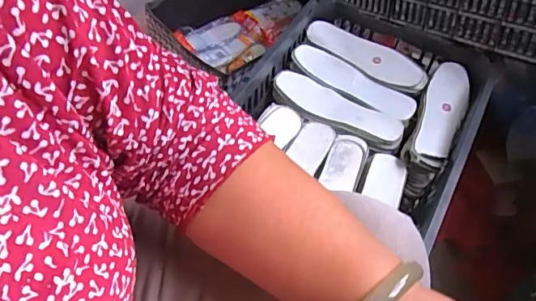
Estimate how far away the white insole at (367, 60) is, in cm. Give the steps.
Opposite edges: (308, 26), (425, 85)
Physical span ≈ 23.2 cm
Apparent span = √((425 − 308)² + (85 − 26)²) = 131 px
Focal length ≈ 470 px
Distance from the camera = focal length × physical span ÷ apparent span = 470 × 23.2 ÷ 131 = 83.2 cm
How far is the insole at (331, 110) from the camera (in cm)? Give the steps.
Opposite edges: (274, 80), (398, 138)
Physical span ≈ 22.8 cm
Apparent span = √((398 − 274)² + (138 − 80)²) = 137 px
Distance from the camera = focal length × physical span ÷ apparent span = 470 × 22.8 ÷ 137 = 78.2 cm
